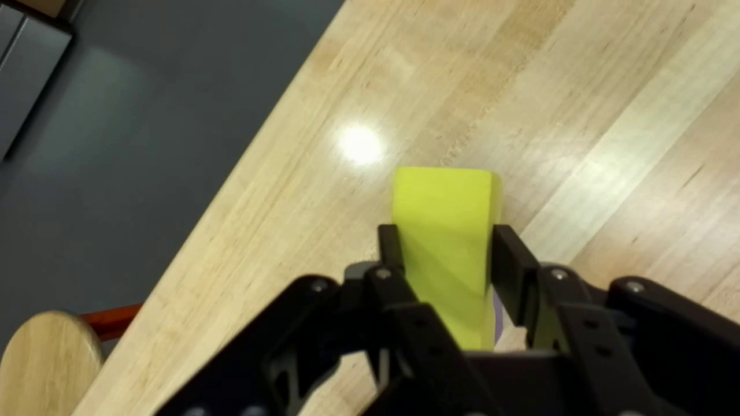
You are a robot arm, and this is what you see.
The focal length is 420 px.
[INFO] distance from camera to point (69,293): 1.95 metres
[INFO] proximity winner point (415,207) vs point (188,89): point (415,207)
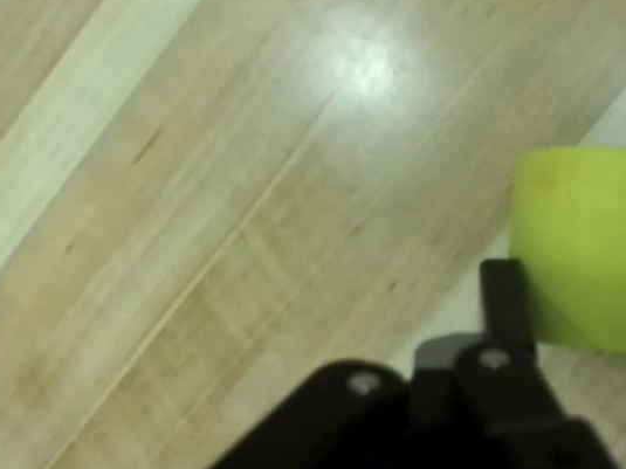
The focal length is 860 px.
[INFO] distance from camera to the yellow block at (611,216): 0.15 metres
[INFO] proximity winner point (453,77) vs point (59,260): point (453,77)
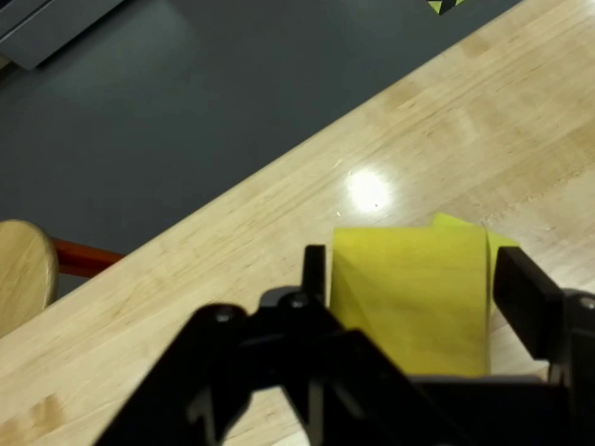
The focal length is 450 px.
[INFO] distance from camera to the yellow block at (411,303): 0.14 metres
[INFO] proximity winner point (289,279) vs point (69,176): point (289,279)
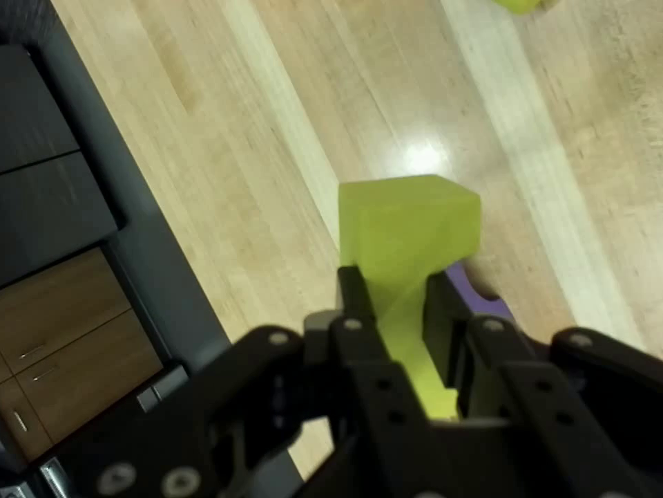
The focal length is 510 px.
[INFO] distance from camera to point (190,289): 2.39 metres
[INFO] proximity winner the yellow block at (414,225) vs point (67,153): the yellow block at (414,225)
